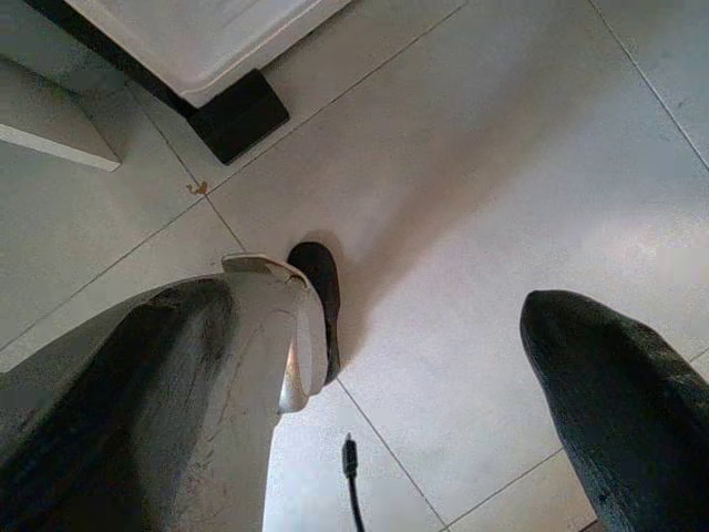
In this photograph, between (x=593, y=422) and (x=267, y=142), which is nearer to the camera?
(x=593, y=422)

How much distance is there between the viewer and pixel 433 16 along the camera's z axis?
1.928 ft

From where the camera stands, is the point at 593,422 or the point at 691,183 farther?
the point at 691,183

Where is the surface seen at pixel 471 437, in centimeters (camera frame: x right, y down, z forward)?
(16.9, 24.9, 63.7)

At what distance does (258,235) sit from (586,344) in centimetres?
57.2

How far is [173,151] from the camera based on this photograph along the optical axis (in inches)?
24.02

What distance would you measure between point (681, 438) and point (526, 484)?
2.236 ft

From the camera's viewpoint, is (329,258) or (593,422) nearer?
(593,422)

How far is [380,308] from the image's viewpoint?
0.627m

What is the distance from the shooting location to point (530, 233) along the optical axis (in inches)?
24.18

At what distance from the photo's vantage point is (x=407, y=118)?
0.601m

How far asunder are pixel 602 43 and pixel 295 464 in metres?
0.719

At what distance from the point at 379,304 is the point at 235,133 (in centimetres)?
30.0

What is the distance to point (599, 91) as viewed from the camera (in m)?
0.600

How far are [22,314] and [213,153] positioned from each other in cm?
36.0

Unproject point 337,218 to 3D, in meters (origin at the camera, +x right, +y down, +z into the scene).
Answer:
(-0.022, -0.060, 0.617)

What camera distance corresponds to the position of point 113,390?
0.198 ft

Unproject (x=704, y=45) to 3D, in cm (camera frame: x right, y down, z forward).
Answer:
(47.1, -29.1, 59.7)

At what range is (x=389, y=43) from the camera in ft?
1.939

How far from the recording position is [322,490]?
25.40 inches

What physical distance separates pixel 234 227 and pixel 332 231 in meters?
0.137
